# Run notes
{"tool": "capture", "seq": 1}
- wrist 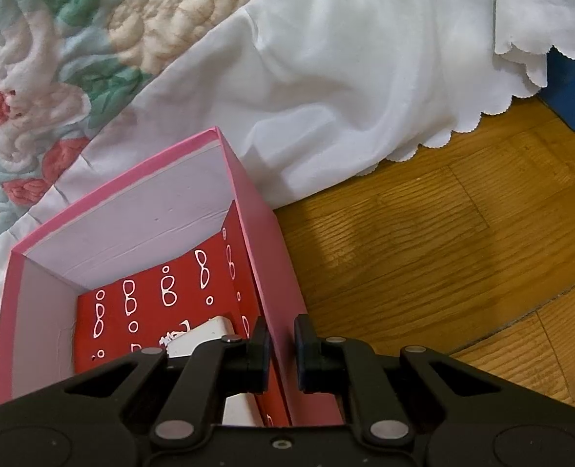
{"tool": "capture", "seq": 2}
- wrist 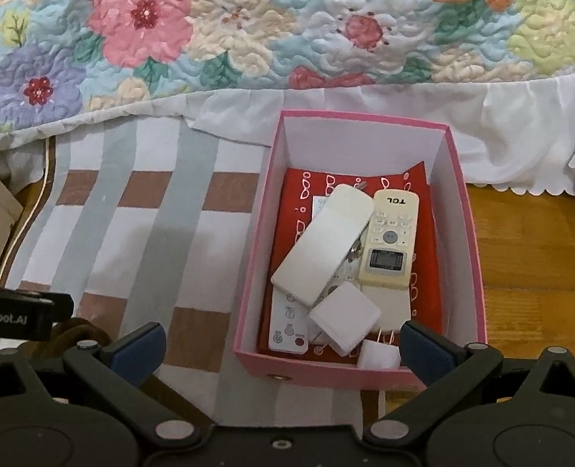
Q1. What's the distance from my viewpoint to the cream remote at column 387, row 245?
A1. 0.40 meters.

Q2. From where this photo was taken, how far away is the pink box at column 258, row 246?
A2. 0.34 meters.

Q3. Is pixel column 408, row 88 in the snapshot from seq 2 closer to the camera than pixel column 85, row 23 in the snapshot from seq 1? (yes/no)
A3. No.

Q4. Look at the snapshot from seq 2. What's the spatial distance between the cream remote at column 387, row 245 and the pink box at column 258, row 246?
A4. 0.15 meters.

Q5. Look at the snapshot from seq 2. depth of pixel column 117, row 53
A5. 0.45 meters.

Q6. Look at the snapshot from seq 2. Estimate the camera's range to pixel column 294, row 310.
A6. 0.38 meters.

